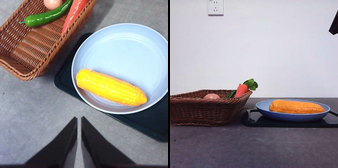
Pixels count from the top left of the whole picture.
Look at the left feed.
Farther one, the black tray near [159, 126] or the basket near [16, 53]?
basket
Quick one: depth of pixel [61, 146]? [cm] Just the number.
7.8
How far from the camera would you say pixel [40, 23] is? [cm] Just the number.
41.5
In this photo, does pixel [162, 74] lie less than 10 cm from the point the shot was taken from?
No.
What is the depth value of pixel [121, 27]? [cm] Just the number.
34.9
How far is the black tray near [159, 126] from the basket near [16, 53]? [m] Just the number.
0.381
